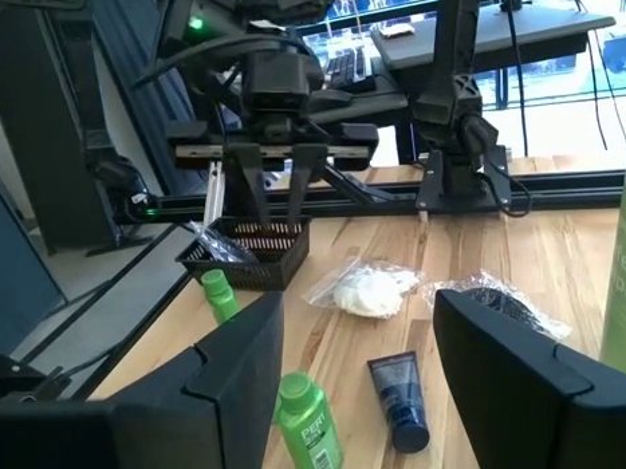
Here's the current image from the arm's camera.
Horizontal alignment with the green bottle at (306, 420) requires moving which way, left or right?

left

How much higher or lower than the tool line is the green bottle at (306, 420), as seen by the wrist camera? A rough figure will do.

down by 159 millimeters

How far past the fingertips, in the pointing direction, is the green bottle at (306, 420)? A rough figure will do.

125 millimeters

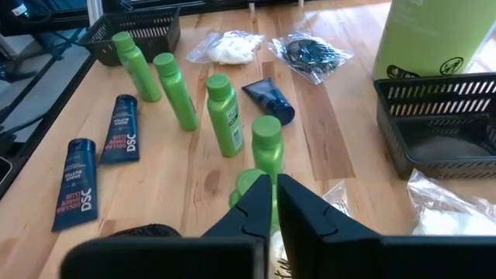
Horizontal alignment with the navy tube at (76, 211) requires moving which way, left or right?

left

How much higher or lower than the tool line is the navy tube at (76, 211), as seen by the wrist camera? A rough figure will do.

down by 105 millimeters

How far past the fingertips, in the pointing direction, is the cap at (266, 126)? A rough figure will do.

83 millimeters

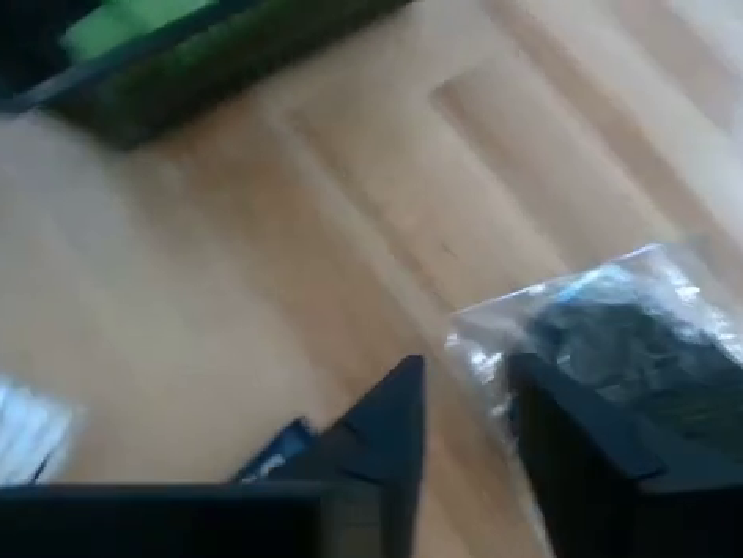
Horizontal alignment with the black basket at (126, 93) requires moving which way, left or right?

left

How much higher or lower than the tool line is the black basket at (126, 93), as seen by the wrist camera? A rough figure will do.

up by 56 millimeters

How far past the fingertips, in the pointing direction, is the black basket at (126, 93)? A rough figure will do.

58 millimeters

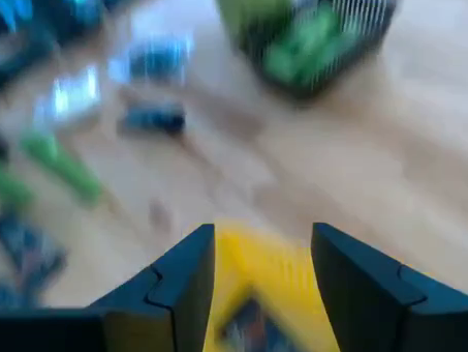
How much higher or lower than the tool line is the yellow basket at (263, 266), as seen by the wrist camera? A rough figure will do.

down by 93 millimeters

How far past the fingertips, in the pointing direction, is the yellow basket? A rough figure will do.

112 millimeters

